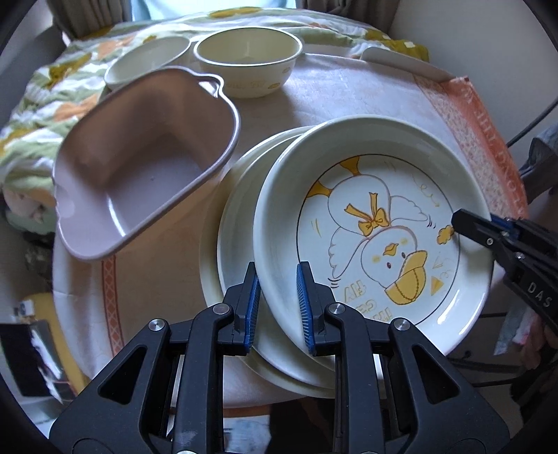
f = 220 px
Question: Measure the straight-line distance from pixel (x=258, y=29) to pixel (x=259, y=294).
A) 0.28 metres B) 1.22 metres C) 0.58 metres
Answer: A)

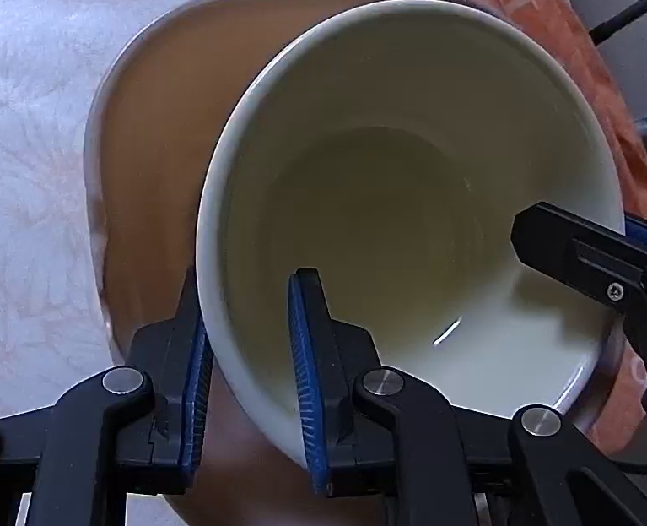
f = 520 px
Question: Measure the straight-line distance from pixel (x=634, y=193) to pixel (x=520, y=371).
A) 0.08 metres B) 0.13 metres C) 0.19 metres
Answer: B)

